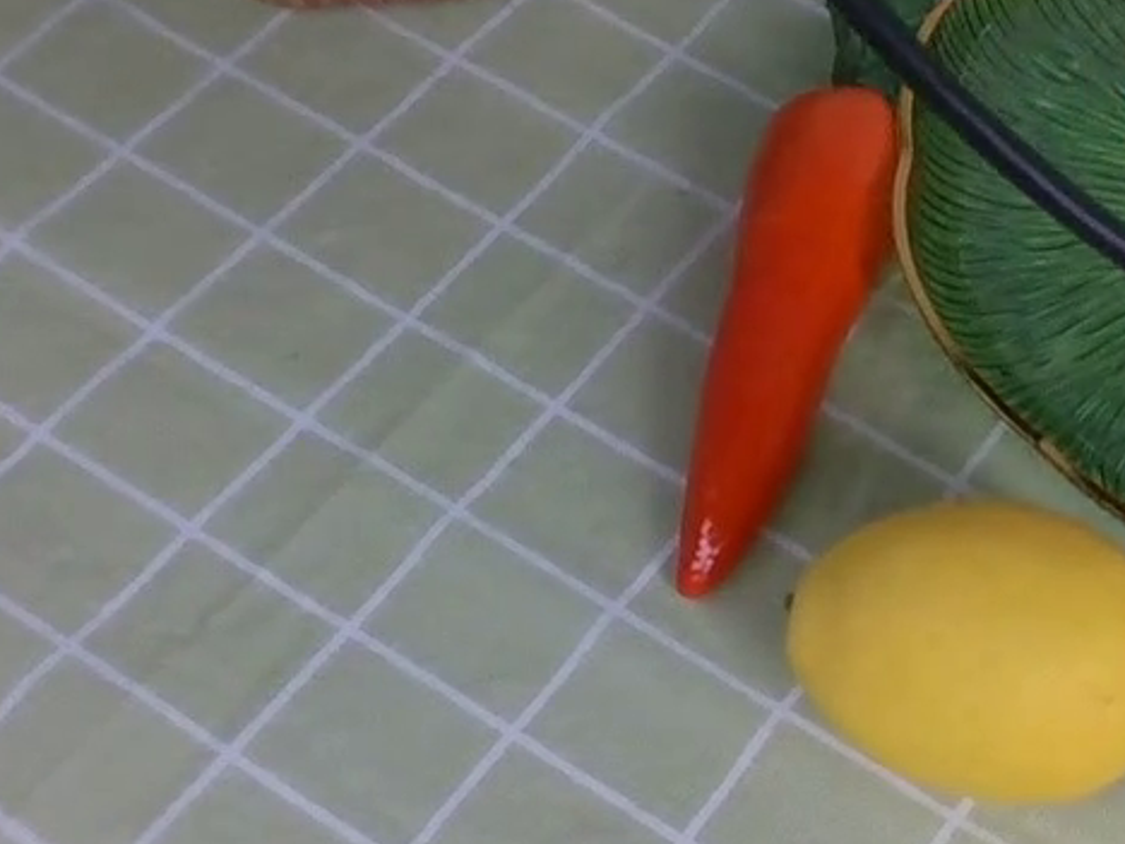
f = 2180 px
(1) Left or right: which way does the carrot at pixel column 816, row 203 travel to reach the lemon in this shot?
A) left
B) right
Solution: B) right
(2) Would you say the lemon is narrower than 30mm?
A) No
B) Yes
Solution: A) No
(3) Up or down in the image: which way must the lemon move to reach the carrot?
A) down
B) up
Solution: B) up
